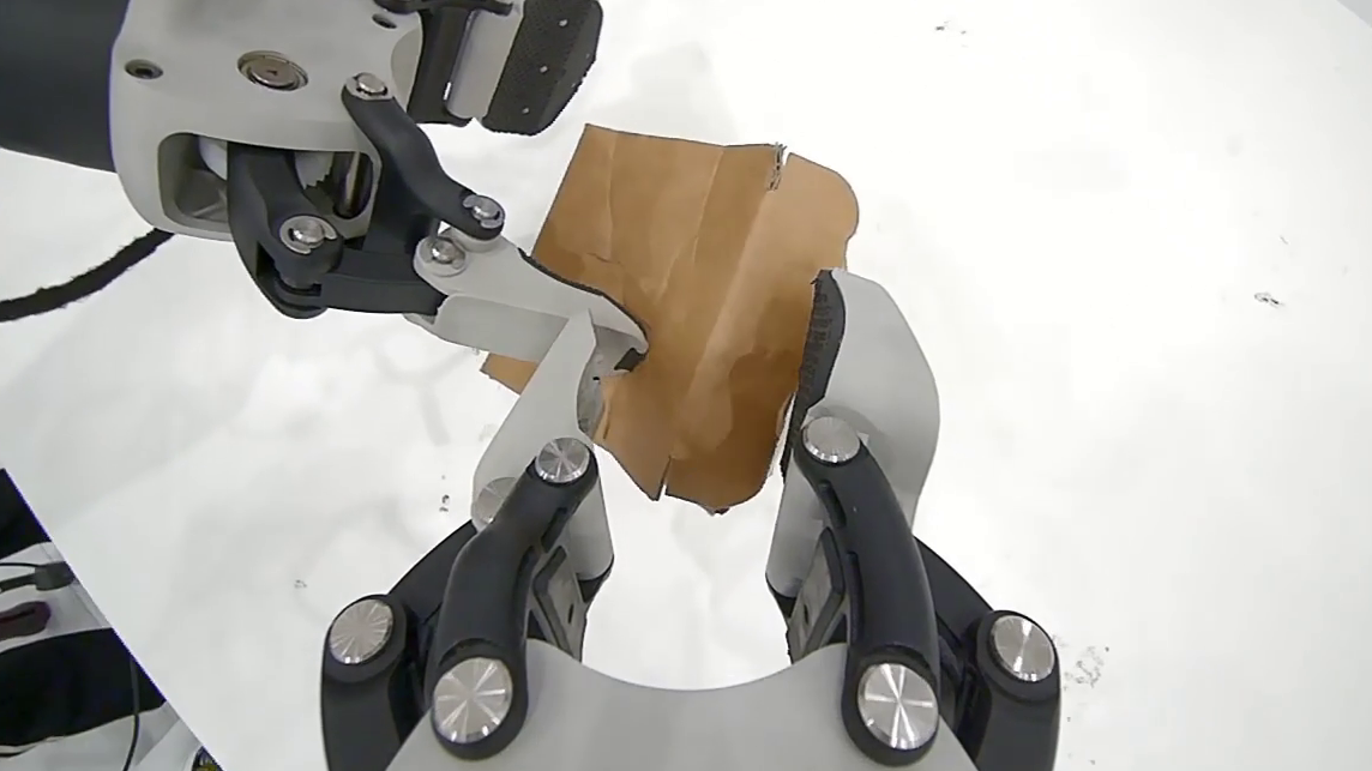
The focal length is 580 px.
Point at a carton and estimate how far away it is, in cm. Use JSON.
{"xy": [694, 245], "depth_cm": 14.1}
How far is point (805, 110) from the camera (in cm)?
25.1
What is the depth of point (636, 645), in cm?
23.3
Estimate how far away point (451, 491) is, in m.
0.25
